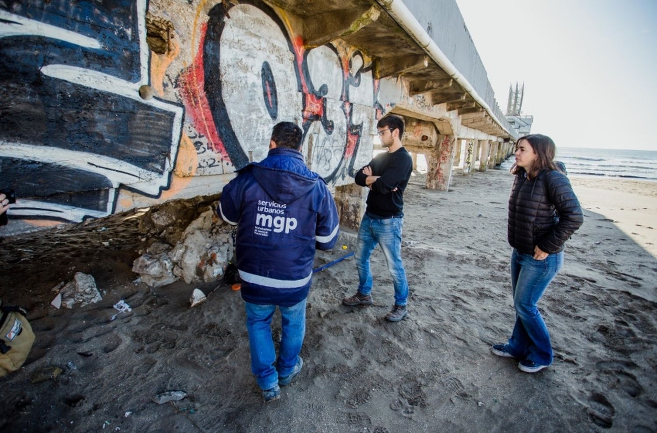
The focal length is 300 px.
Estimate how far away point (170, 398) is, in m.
2.379
